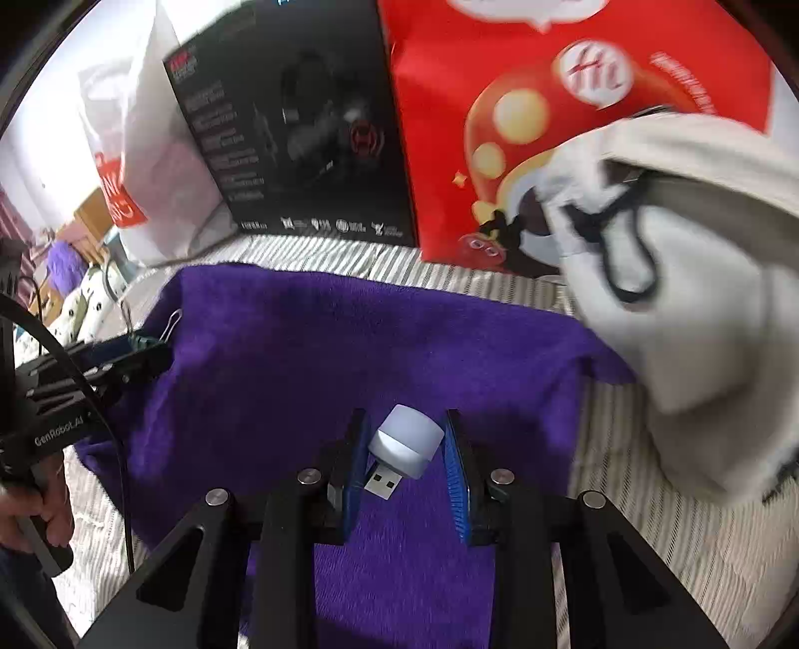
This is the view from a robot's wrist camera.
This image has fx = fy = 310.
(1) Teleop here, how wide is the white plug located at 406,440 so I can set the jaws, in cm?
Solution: It measures about 2.2 cm.
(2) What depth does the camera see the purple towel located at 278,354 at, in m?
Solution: Roughly 0.201 m.
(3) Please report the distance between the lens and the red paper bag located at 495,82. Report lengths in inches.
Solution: Depth: 4.0 in.
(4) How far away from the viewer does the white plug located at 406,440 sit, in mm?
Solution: The white plug located at 406,440 sits about 102 mm away.
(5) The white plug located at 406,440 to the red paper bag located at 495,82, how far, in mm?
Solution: 162 mm or so.
